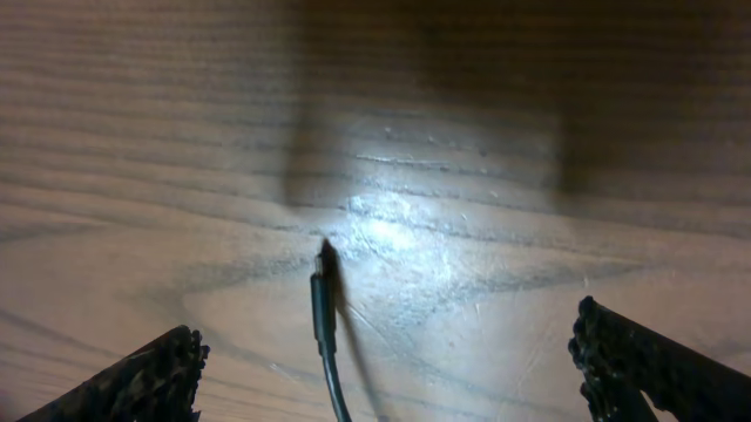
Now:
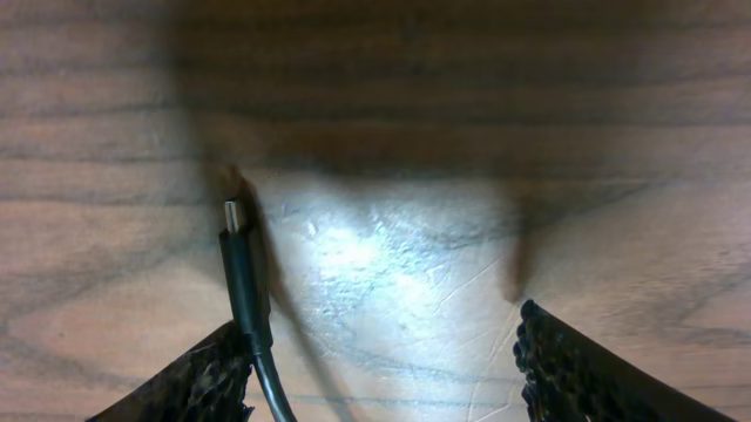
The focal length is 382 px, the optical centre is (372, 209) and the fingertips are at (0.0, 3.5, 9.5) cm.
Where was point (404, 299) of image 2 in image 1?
[456, 323]
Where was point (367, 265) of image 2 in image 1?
[433, 294]
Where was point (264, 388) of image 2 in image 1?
[328, 381]
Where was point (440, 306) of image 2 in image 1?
[482, 333]
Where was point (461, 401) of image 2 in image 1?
[489, 416]
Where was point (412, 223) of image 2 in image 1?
[469, 269]
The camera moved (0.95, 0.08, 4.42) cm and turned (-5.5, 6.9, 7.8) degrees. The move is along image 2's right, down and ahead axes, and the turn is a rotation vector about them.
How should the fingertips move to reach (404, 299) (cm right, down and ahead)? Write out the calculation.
Match in image 1: (456, 323)
Lens distortion: small
With the camera's turn undone = (456, 323) rotated by (5.5, -6.9, -7.8) degrees = (419, 273)
Shift in y = 273 - 299 = -26 px
Pixels from centre = 273 - 209 = 64 px
Depth = (focal length · move down - pixels from centre · move ahead) / shift = (382 · 0.08 - 64 · 4.42) / (-26) = (30.56 - 282.88) / (-26) = -252.32 / (-26) = 9.7 cm
Right of the camera = (x - centre x) · depth / focal length = (404 - 372) · 9.7 / 382 = 0.8 cm
Down from the camera = (y - centre y) · depth / focal length = (299 - 209) · 9.7 / 382 = 2.3 cm
From the fingertips = (right, down, depth) - fingertips = (0.8, 2.3, 9.7) - (0.0, 3.5, 9.5) = (0.8, -1.2, 0.2) cm
Between the fingers? maybe
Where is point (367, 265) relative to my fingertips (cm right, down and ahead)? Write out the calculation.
Match in image 1: (433, 294)
Lens distortion: small
With the camera's turn undone = (433, 294) rotated by (5.5, -6.9, -7.8) degrees = (394, 250)
Shift in x = 394 - 367 = 27 px
Pixels from centre = 394 - 372 = 22 px
Depth = (focal length · move right - pixels from centre · move ahead) / shift = (382 · 0.95 - 22 · 4.42) / 27 = (362.9 - 97.24) / 27 = 265.66 / 27 = 9.8 cm
Right of the camera = (x - centre x) · depth / focal length = (367 - 372) · 9.8 / 382 = -0.1 cm
Down from the camera = (y - centre y) · depth / focal length = (265 - 209) · 9.8 / 382 = 1.4 cm
From the fingertips = (right, down, depth) - fingertips = (-0.1, 1.4, 9.8) - (0.0, 3.5, 9.5) = (-0.1, -2.1, 0.3) cm
Between the fingers? maybe
